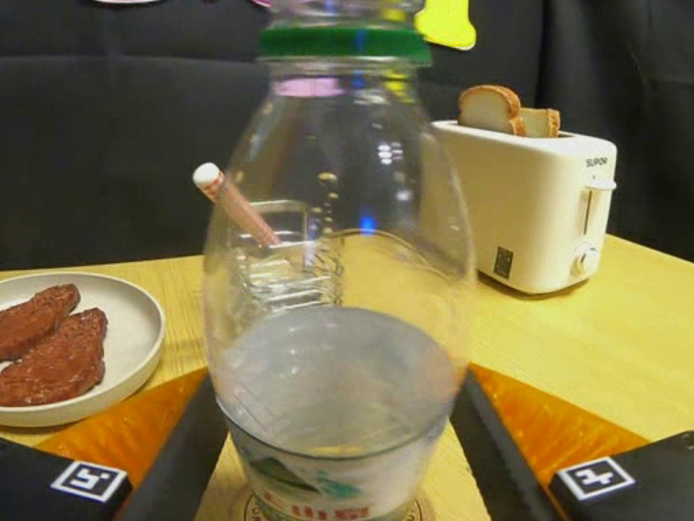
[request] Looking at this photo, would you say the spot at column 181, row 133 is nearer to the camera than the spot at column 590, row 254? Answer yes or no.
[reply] no
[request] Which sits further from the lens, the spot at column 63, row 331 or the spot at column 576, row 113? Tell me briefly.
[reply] The spot at column 576, row 113 is the more distant one.
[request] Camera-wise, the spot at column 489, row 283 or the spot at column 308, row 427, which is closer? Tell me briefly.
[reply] The spot at column 308, row 427 is closer.
